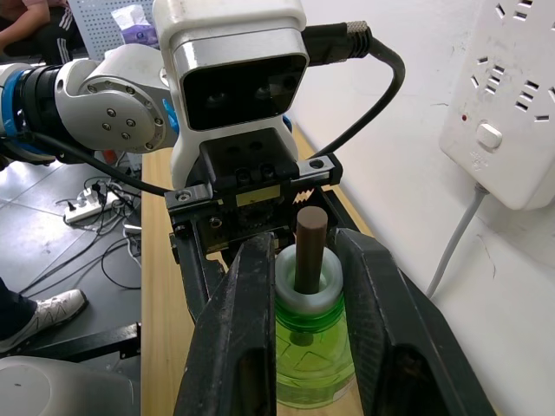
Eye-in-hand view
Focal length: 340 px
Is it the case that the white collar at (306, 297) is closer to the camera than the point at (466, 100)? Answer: Yes.
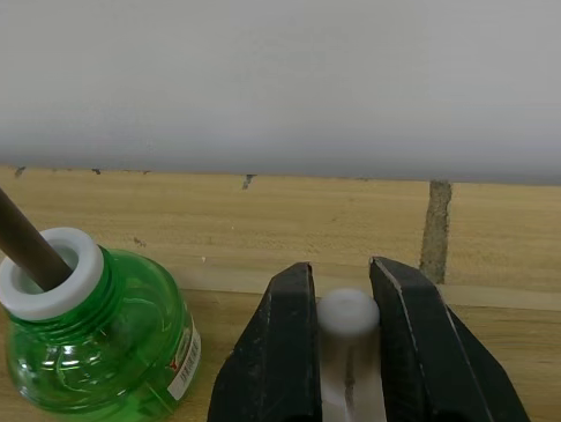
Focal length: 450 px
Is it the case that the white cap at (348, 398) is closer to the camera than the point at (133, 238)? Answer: Yes.
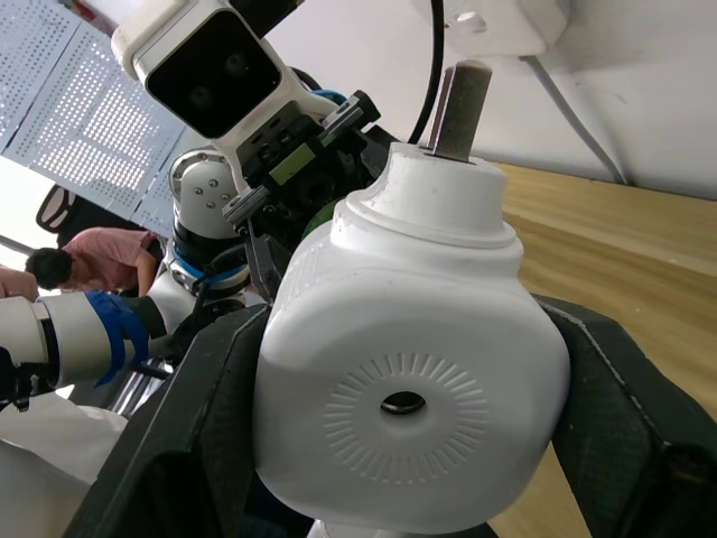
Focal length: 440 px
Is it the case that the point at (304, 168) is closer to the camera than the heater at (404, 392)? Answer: No.
